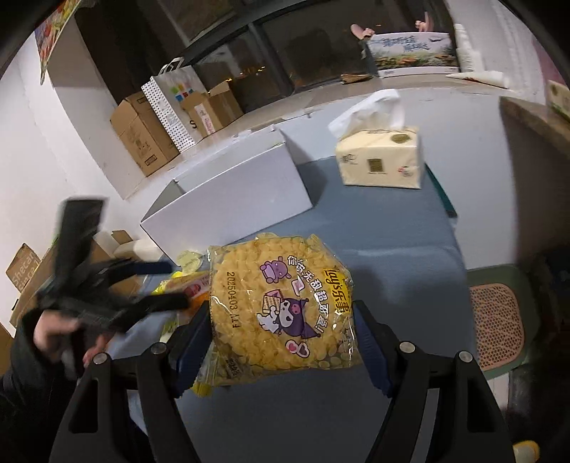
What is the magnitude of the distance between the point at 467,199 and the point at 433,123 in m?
0.230

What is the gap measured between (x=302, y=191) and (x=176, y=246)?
9.60 inches

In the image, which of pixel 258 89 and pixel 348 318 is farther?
pixel 258 89

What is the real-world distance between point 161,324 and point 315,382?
0.264 metres

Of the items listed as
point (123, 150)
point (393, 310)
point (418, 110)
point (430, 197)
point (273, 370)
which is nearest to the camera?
point (273, 370)

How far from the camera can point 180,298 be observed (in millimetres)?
171

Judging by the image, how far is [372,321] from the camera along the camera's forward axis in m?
0.086

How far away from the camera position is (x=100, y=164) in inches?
27.41

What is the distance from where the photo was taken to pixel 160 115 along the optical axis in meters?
0.722

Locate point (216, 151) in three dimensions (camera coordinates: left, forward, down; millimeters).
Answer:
(171, 528, -253)

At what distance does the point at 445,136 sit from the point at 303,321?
49.0 cm

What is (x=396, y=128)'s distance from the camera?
25.6cm

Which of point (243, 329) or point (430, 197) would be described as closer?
point (243, 329)

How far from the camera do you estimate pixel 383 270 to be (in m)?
0.219

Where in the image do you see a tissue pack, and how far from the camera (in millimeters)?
[381,160], 277 millimeters

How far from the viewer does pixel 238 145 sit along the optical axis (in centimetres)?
45.4

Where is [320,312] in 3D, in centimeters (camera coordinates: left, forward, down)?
(-1.9, 10.3, 3.2)

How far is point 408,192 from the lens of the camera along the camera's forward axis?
0.927ft
